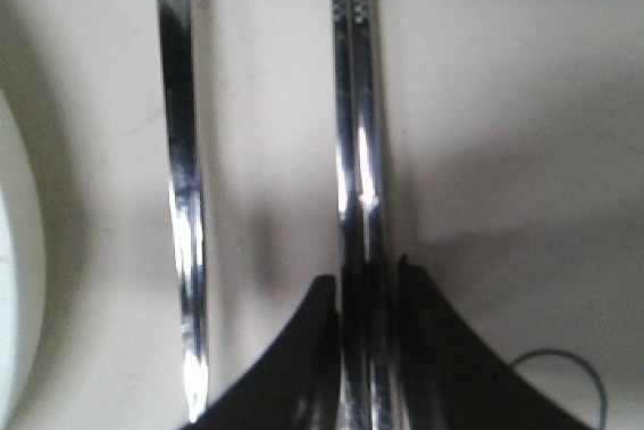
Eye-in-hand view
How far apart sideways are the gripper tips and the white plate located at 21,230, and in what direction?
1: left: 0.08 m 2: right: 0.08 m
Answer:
1: left: 0.08 m
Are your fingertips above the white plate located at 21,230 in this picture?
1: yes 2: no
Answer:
2: no
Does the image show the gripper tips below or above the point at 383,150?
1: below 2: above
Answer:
1: below
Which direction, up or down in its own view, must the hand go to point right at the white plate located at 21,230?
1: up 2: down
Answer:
1: up
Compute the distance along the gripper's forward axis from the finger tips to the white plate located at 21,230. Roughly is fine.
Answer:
0.01 m
